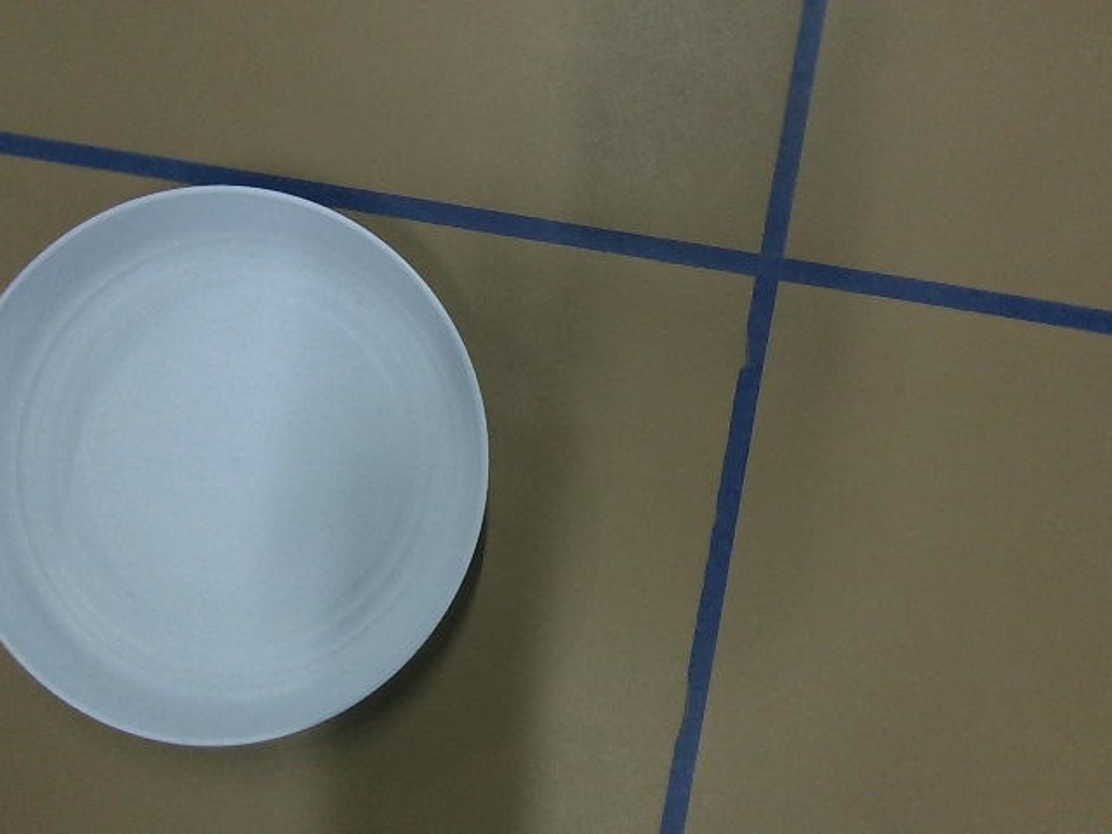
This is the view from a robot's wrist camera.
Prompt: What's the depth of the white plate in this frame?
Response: The white plate sits about 349 mm away.

